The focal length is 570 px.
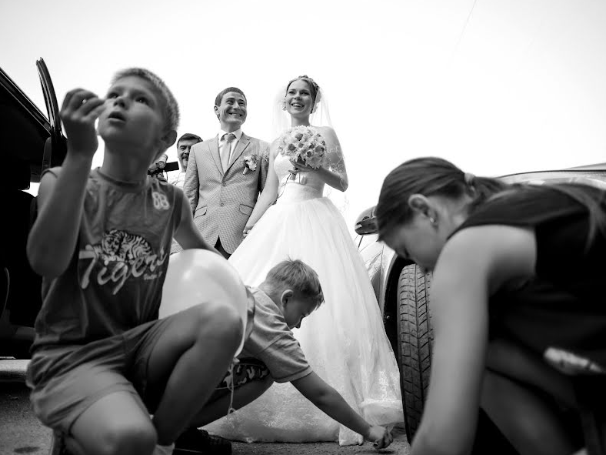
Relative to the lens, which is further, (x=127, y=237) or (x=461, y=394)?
(x=127, y=237)

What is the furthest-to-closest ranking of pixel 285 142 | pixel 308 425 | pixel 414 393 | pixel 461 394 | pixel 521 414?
pixel 285 142 > pixel 308 425 > pixel 414 393 > pixel 521 414 > pixel 461 394

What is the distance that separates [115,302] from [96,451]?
417mm

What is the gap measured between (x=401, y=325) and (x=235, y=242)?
207 centimetres

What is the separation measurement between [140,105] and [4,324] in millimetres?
2194

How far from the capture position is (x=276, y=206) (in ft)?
12.6

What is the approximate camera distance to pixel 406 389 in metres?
2.09

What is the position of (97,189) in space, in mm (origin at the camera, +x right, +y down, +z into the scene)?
(-564, -103, 1557)

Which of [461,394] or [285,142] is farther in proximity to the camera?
[285,142]

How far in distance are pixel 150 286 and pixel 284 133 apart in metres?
2.46

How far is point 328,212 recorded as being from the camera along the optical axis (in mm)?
3828

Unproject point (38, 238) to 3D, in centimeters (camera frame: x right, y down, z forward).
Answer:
(-63, 3, 134)

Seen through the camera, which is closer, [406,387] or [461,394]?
[461,394]

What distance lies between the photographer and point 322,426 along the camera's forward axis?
2728mm

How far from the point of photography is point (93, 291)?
150cm

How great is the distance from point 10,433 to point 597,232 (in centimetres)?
256

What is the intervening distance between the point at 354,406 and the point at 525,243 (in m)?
1.97

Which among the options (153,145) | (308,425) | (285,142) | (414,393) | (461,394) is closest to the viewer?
(461,394)

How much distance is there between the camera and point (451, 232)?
1.29 metres

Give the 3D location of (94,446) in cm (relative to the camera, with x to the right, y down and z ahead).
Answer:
(-45, 48, 123)

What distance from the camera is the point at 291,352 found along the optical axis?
2269 mm

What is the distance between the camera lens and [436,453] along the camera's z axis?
1.03m

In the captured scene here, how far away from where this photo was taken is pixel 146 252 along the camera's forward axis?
1583mm
